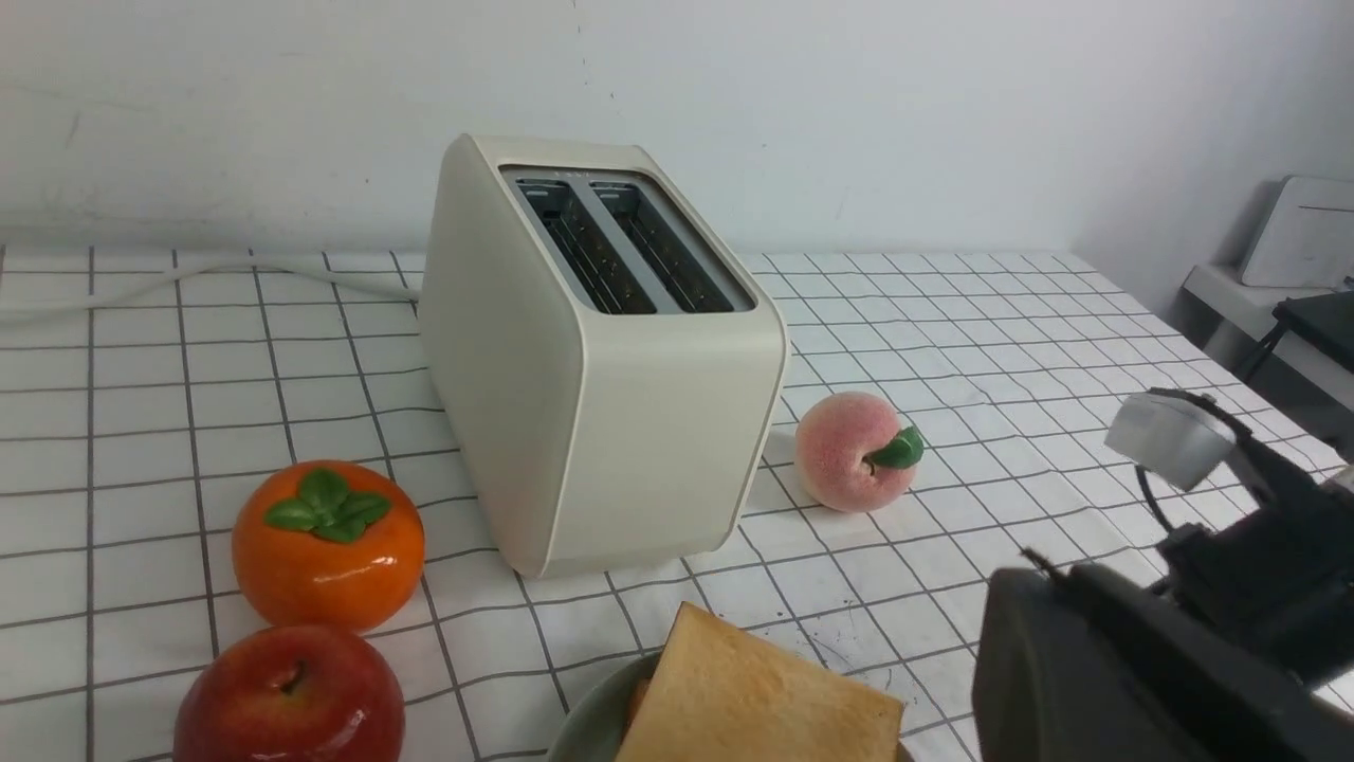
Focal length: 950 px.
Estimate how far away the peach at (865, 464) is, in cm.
57.8
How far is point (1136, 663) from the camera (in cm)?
9.4
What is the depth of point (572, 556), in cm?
46.3
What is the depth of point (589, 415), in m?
0.41
